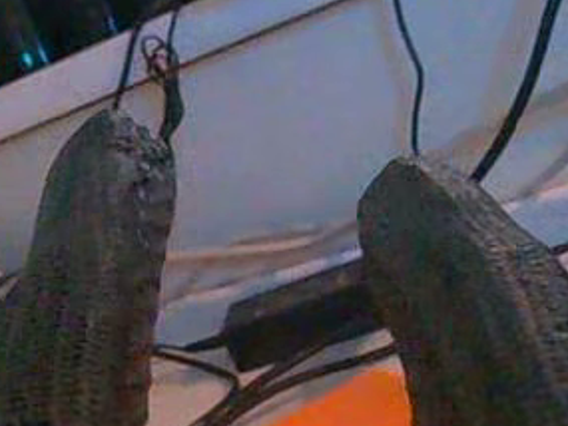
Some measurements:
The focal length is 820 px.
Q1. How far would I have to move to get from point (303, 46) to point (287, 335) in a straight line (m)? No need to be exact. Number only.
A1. 0.19

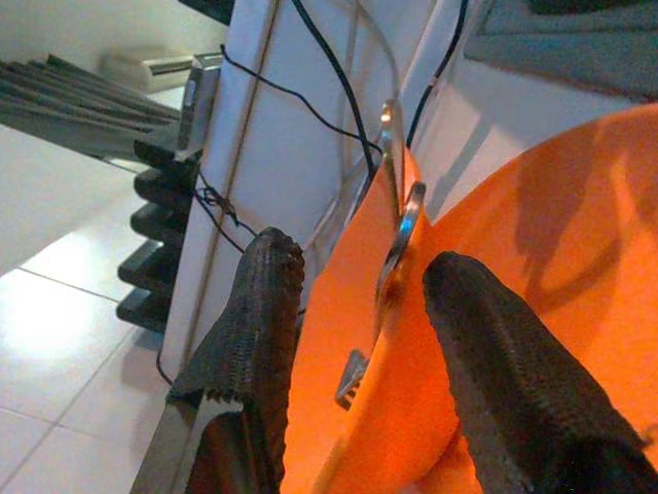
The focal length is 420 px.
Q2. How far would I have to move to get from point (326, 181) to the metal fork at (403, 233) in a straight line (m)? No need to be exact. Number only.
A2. 0.44

